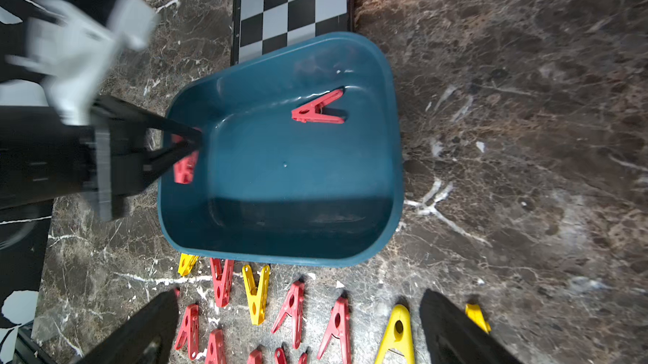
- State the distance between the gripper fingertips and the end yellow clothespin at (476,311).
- 16 centimetres
